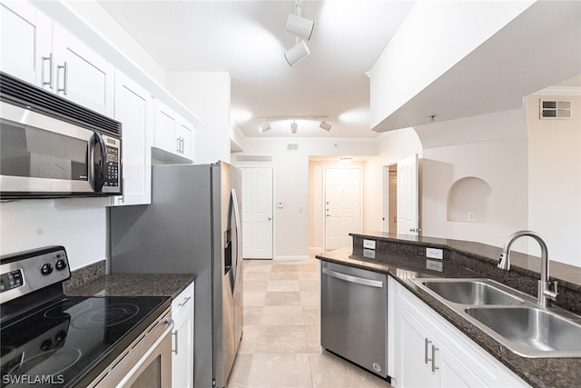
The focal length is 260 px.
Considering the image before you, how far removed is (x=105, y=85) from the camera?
1405mm

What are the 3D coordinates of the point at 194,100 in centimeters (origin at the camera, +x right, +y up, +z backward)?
(-101, 98, -278)

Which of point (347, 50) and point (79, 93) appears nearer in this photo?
point (79, 93)

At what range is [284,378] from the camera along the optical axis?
2.08m

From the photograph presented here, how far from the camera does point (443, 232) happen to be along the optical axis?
3.55 meters

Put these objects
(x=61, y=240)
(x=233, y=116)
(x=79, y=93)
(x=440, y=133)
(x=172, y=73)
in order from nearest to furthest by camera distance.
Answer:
(x=79, y=93) < (x=61, y=240) < (x=172, y=73) < (x=440, y=133) < (x=233, y=116)

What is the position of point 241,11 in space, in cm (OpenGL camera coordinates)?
(-34, 127, -184)

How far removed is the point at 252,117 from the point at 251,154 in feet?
4.68

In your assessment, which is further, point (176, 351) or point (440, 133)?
point (440, 133)

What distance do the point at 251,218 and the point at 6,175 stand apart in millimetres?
4987

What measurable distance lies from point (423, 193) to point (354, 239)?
1.63m

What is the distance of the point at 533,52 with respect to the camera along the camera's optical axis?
52.9 inches

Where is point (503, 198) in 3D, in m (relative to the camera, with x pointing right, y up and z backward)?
(2.49, -0.05, -3.10)

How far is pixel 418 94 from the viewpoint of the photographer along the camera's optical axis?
1.87m

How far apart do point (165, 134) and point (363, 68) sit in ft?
6.51

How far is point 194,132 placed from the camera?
2758 mm

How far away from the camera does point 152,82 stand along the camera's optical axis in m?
1.84

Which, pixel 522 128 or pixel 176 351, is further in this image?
pixel 522 128

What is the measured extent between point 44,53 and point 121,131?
464 millimetres

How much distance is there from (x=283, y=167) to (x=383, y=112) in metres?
3.50

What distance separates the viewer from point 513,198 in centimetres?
304

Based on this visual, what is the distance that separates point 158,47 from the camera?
233 centimetres

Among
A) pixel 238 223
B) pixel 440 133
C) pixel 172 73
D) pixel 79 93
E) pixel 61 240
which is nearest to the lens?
pixel 79 93
